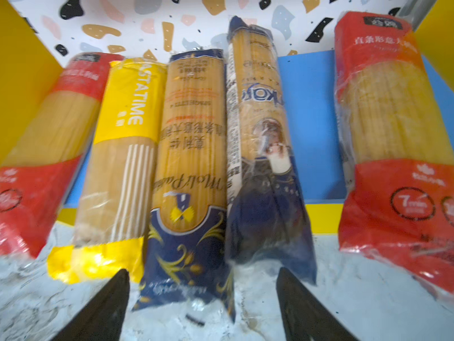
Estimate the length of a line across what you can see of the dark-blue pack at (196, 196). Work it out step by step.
True size ≈ 26.8 cm
Endpoints: (185, 300), (212, 48)
Size in pixels = sqrt((212 - 185)^2 + (300 - 48)^2) = 253 px
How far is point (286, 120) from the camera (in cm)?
19.1
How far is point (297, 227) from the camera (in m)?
0.132
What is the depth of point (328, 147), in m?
0.194
